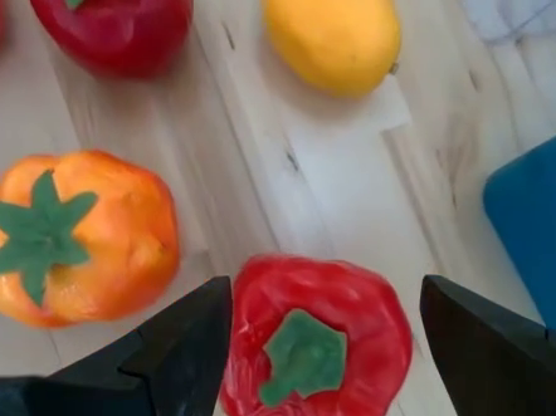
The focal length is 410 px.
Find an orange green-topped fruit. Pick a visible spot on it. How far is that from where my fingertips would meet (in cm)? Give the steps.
Where the fingertips would meet: at (328, 296), depth ~ 10.9 cm
Orange green-topped fruit: at (71, 243), depth ~ 14.6 cm
Ahead = object depth - fingertip depth = 14.6 - 10.9 = 3.7 cm
Right of the fingertips ~ -8.9 cm
Down from the fingertips ~ -1.3 cm
Straight-line distance = sqrt(ahead**2 + right**2 + down**2) = sqrt(3.7**2 + (-8.9)**2 + (-1.3)**2) = 9.7 cm
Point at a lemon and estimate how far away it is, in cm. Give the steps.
Pixel: (331, 38)
Opposite edges: (273, 47), (400, 47)
Size in the image = 400 - 273 = 127 px
Physical size ~ 6.0 cm
Depth = focal length * physical size / size in the image = 410 * 6.0 / 127 = 19.4 cm
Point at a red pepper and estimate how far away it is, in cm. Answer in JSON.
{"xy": [315, 350], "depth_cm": 13.6}
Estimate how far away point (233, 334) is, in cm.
14.2
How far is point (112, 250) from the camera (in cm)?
15.0
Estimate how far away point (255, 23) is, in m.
0.225
